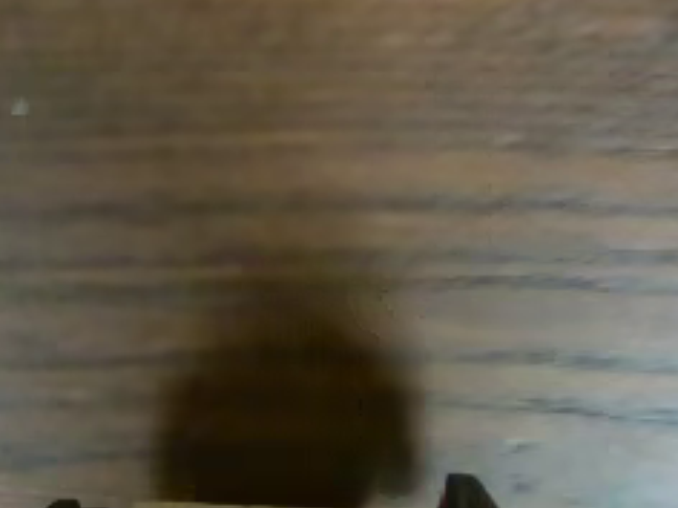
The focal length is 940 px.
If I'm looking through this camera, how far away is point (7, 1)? 8.9 cm, roughly.
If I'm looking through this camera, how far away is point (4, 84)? 9.2 cm, roughly.
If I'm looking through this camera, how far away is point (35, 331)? 10.1 cm, roughly.
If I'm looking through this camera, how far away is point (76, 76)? 9.2 cm, roughly.
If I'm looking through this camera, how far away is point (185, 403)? 10.4 cm, roughly.
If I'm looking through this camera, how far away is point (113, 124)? 9.4 cm, roughly.
